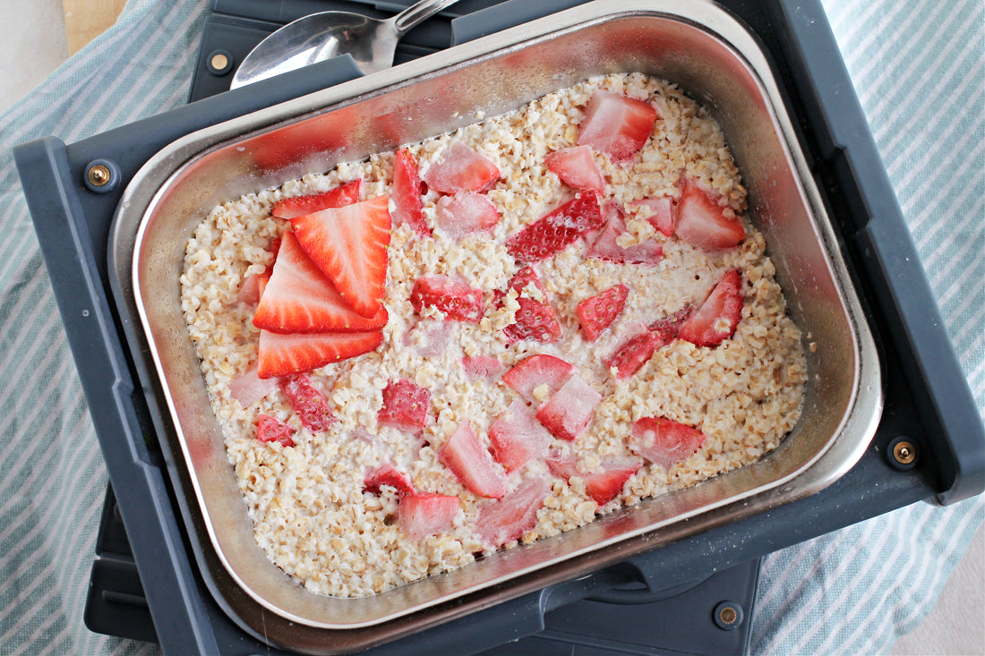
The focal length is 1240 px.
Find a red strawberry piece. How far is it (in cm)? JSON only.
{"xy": [306, 299], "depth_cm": 40.4}
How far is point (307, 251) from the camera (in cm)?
40.3
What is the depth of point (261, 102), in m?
0.387
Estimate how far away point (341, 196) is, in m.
0.413
